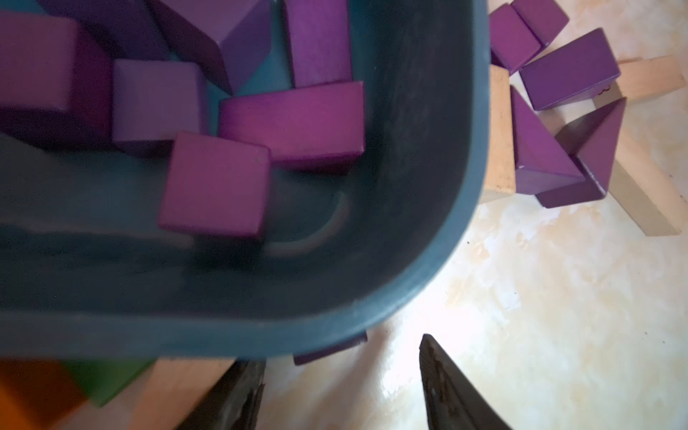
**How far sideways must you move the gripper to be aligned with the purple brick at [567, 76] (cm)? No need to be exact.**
right: 14

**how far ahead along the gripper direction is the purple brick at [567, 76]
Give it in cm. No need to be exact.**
10

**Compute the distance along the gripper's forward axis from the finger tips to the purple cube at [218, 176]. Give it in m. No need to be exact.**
0.01

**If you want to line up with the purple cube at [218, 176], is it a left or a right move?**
left

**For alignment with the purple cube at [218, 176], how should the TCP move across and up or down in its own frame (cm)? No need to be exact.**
left: 4 and up: 6

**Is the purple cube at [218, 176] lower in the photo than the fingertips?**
no

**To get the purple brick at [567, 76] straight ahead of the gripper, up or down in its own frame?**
up

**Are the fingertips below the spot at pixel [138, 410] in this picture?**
no

